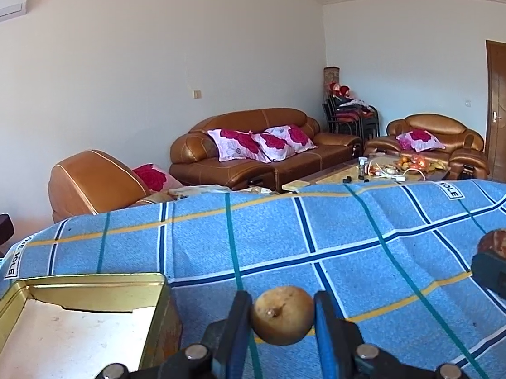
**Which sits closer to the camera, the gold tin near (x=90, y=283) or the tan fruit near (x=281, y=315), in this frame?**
The tan fruit is in front.

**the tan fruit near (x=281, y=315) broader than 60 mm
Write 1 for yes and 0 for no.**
0

